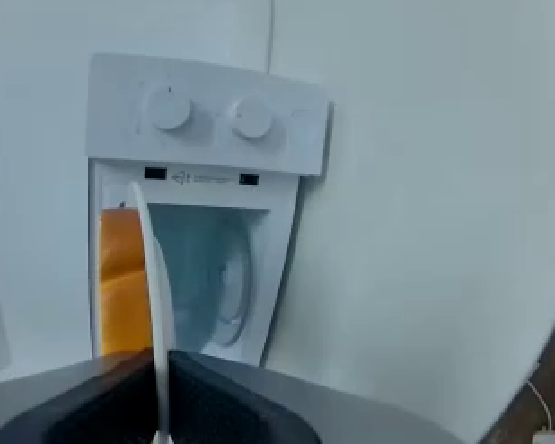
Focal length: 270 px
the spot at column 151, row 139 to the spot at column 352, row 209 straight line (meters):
0.20
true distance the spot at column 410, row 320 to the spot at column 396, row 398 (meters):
0.07
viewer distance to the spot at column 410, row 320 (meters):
0.22
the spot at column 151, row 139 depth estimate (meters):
0.21
